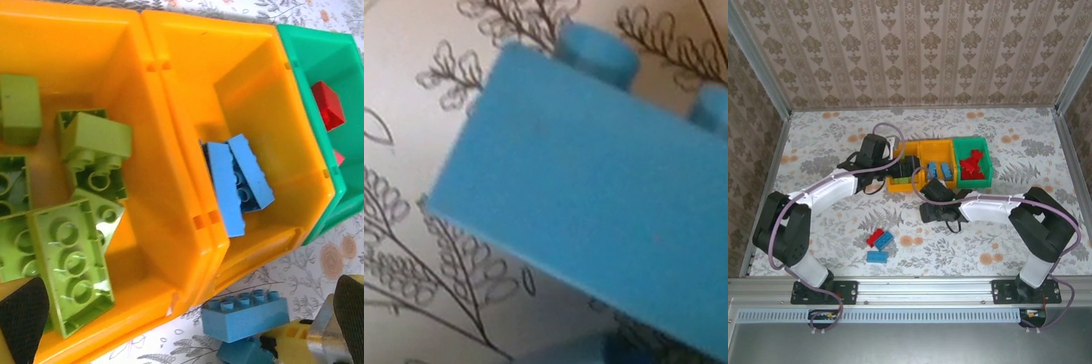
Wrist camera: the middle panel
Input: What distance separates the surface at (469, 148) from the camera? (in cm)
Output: That's 7 cm.
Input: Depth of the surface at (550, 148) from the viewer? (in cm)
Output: The surface at (550, 148) sits about 7 cm away.
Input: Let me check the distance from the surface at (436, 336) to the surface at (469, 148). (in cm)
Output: Around 4 cm, point to point.
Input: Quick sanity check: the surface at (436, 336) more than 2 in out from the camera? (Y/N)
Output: Y.
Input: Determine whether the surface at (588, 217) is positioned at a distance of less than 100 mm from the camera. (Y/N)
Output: Y.
